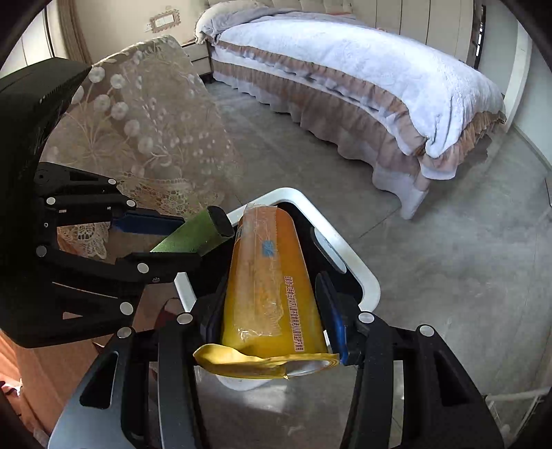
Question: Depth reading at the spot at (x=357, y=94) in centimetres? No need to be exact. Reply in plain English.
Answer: Relative to the camera, the spot at (x=357, y=94) sits at a depth of 48 centimetres.

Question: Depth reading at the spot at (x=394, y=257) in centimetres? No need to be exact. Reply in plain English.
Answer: Relative to the camera, the spot at (x=394, y=257) sits at a depth of 53 centimetres.

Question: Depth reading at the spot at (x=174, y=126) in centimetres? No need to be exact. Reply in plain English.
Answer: Relative to the camera, the spot at (x=174, y=126) sits at a depth of 34 centimetres.

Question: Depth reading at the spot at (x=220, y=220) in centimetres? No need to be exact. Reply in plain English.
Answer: Relative to the camera, the spot at (x=220, y=220) sits at a depth of 14 centimetres.

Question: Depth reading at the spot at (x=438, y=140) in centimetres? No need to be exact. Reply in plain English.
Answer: Relative to the camera, the spot at (x=438, y=140) sits at a depth of 32 centimetres.

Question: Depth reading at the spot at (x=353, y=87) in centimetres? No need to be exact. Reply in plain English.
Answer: Relative to the camera, the spot at (x=353, y=87) sits at a depth of 47 centimetres.

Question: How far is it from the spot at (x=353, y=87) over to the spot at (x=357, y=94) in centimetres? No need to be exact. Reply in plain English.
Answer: As the crow flies, the spot at (x=353, y=87) to the spot at (x=357, y=94) is 2 centimetres.

